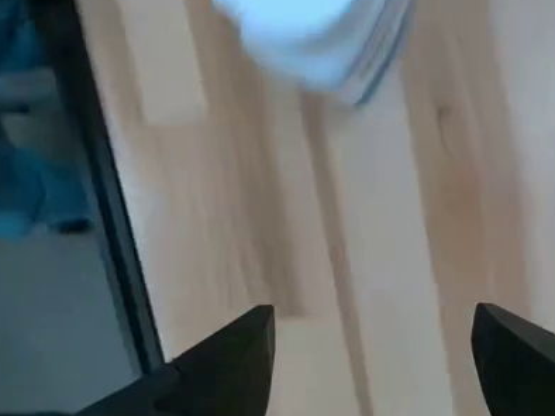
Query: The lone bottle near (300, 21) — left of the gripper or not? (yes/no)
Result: Yes
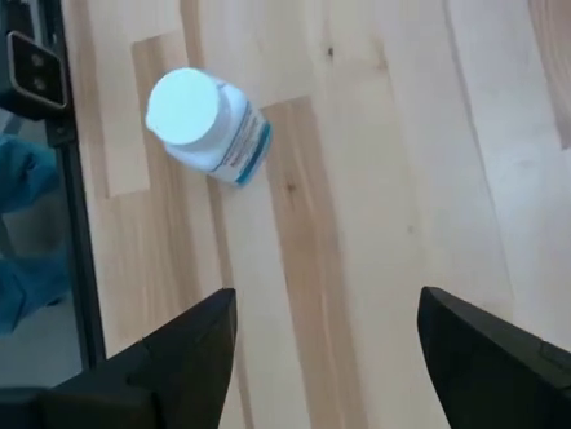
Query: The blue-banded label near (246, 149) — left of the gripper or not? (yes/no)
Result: Yes
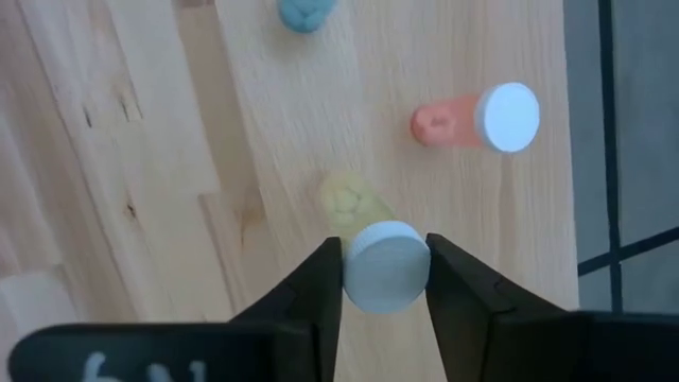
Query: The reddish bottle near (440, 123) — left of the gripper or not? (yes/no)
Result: No
